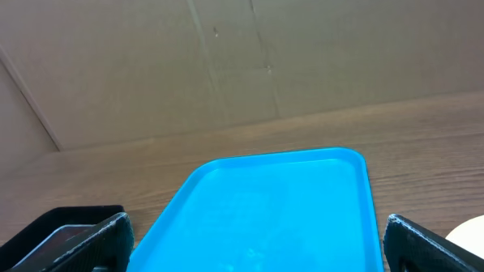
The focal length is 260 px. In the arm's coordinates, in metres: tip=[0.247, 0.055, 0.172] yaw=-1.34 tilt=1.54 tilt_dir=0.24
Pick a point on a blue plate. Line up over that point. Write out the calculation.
Blue plate: pixel (267, 217)
Spot straight below the gripper: below the image
Error right in the image ≈ -0.037 m
Error up in the image ≈ 0.197 m
Image right, in the arm's axes = (cos(yaw), sin(yaw)) = (cos(-1.34), sin(-1.34)) = (0.229, -0.973)
Image up, in the arm's axes = (-sin(yaw), cos(yaw)) = (0.973, 0.229)
Move = error right × image right + error up × image up = -0.037 × (0.229, -0.973) + 0.197 × (0.973, 0.229) = (0.183, 0.081) m
Goal = tip + move = (0.247, 0.055) + (0.183, 0.081) = (0.430, 0.136) m
Distance to move = √(0.183² + 0.081²) = 0.200 m
Lined up before moving (within 0.02 m)? 0.200 ≥ 0.02, so no
